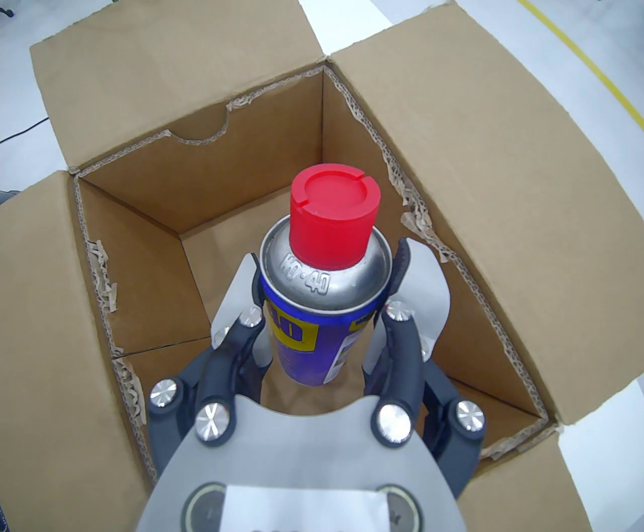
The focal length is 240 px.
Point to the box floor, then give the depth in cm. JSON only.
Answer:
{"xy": [236, 236], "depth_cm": 32.0}

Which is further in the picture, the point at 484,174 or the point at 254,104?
the point at 254,104

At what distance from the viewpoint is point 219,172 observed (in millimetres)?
253

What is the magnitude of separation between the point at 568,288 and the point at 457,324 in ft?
0.241

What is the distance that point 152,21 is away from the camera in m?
0.179

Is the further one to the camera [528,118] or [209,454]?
[528,118]

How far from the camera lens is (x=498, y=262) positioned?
0.142m

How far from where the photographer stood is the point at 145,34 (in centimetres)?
17.9

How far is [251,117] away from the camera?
0.682 ft

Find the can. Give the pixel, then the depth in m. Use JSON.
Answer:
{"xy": [327, 281], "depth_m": 0.092}

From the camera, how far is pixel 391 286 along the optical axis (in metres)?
0.098

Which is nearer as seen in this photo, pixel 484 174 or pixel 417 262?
pixel 417 262

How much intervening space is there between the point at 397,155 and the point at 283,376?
0.259 m

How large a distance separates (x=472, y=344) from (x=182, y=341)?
9.79 inches

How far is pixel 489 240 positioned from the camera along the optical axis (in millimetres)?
145

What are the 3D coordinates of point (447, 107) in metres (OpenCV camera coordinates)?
(0.095, -0.106, 0.165)

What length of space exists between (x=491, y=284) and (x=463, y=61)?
0.169 metres

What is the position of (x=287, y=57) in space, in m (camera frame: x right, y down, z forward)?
(-0.022, -0.162, 0.188)

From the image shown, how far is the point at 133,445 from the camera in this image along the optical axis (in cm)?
13.2
